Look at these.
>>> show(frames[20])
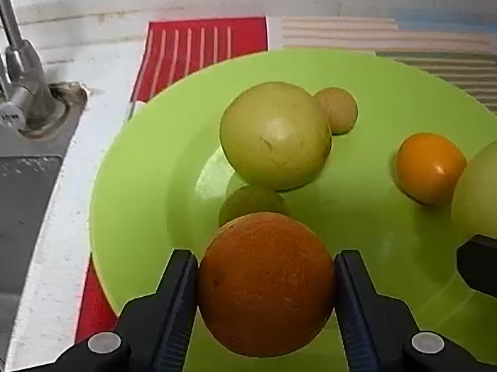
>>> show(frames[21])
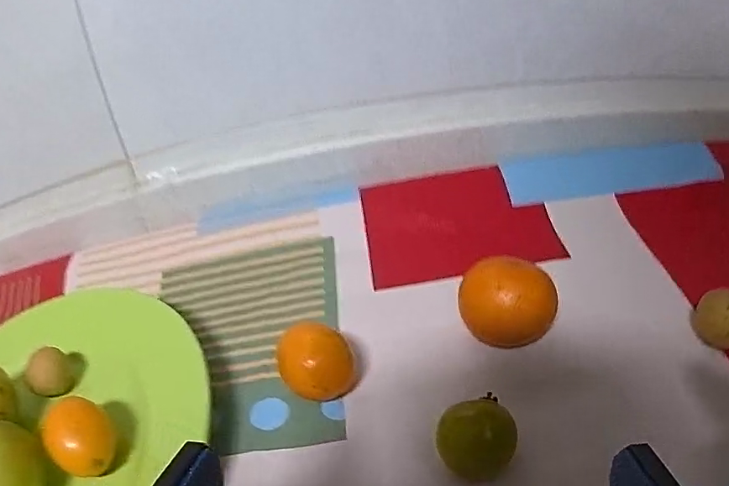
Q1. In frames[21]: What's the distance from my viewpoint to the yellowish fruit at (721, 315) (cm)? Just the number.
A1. 19.6

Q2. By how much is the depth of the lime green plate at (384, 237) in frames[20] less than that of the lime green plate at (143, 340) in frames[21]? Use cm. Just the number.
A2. 3.7

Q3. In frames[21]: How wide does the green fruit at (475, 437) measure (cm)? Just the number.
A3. 2.8

